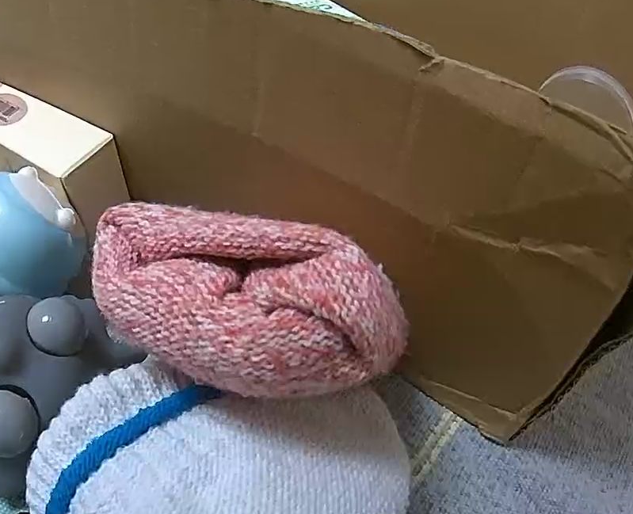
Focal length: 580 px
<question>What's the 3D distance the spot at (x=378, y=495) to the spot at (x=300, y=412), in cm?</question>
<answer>2.4</answer>
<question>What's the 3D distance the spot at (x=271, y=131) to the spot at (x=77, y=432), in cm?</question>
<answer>8.3</answer>
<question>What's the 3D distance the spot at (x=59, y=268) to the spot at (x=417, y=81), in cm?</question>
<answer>11.6</answer>
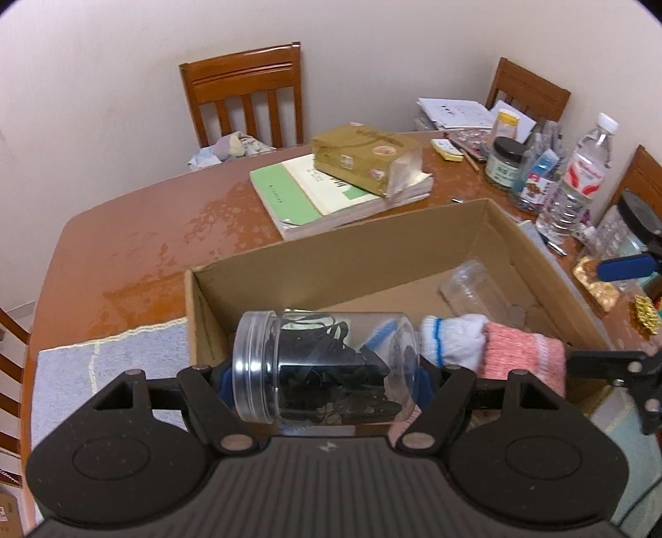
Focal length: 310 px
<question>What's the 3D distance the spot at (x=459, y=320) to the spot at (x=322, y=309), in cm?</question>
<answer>14.0</answer>
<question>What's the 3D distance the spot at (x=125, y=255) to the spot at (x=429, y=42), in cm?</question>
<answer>121.5</answer>
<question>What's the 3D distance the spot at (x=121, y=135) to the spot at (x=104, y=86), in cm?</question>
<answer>19.9</answer>
